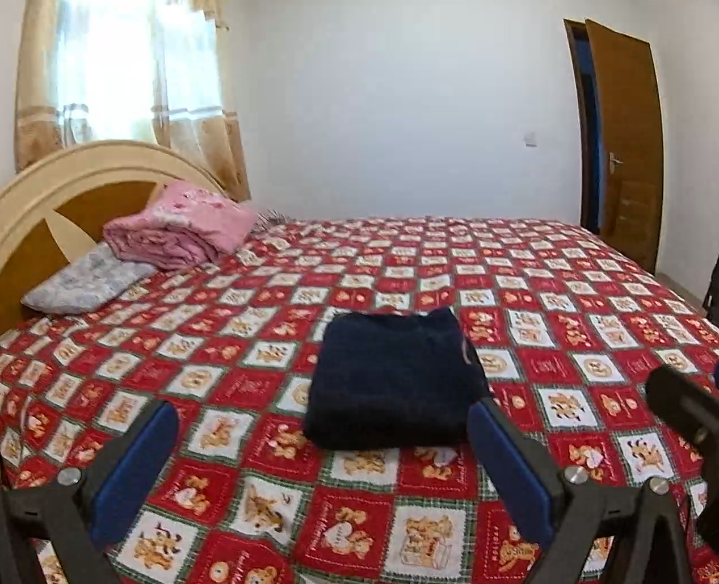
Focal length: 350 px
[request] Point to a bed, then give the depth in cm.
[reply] x=587, y=323, 59.5cm
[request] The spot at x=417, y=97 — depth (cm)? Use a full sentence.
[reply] The estimated depth of the spot at x=417, y=97 from the camera is 212.7cm.
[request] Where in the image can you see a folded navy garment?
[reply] x=391, y=380
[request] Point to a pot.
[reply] The camera can't see the pot from here.
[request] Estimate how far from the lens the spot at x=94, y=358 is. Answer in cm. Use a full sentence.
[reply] From the viewpoint of this photo, the spot at x=94, y=358 is 54.0cm away.
